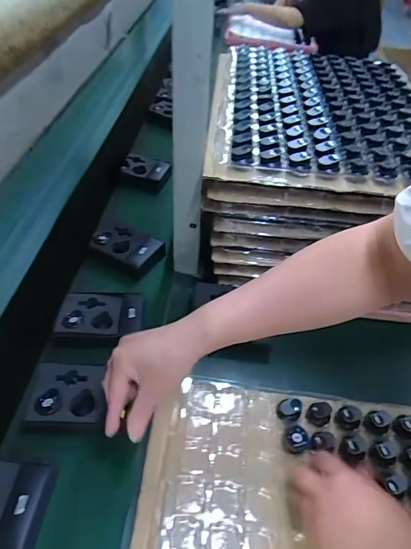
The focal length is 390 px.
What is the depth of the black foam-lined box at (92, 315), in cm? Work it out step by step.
Endpoints: (57, 315), (142, 316)
True size ≈ 12.5 cm
Size in pixels = √((142 - 57)² + (316 - 315)²) = 85 px
Depth = focal length · true size / size in pixels = 390 · 12.5 / 85 = 57.4 cm
